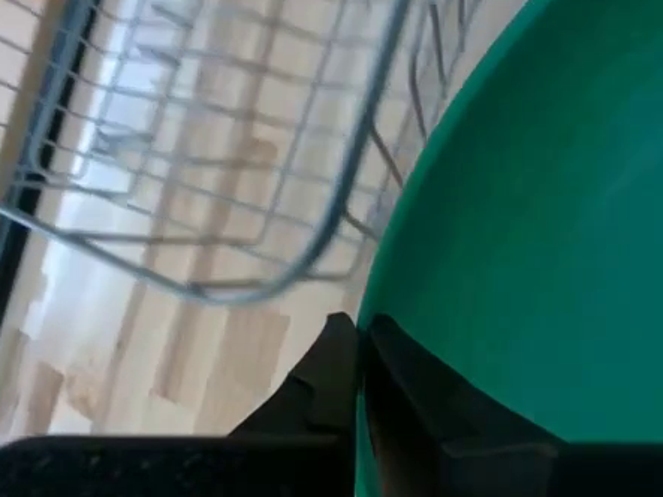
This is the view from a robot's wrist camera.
**Of the two, the point at (657, 234) and the point at (35, 361), which is closest to the camera?
[1] the point at (35, 361) [2] the point at (657, 234)**
2

**At what distance from the camera does the point at (135, 211) appear?
[1] 354 millimetres [2] 246 millimetres**
1

**how much behind the point at (509, 247) is the point at (127, 141)
[1] 234 millimetres [2] 502 millimetres**
1

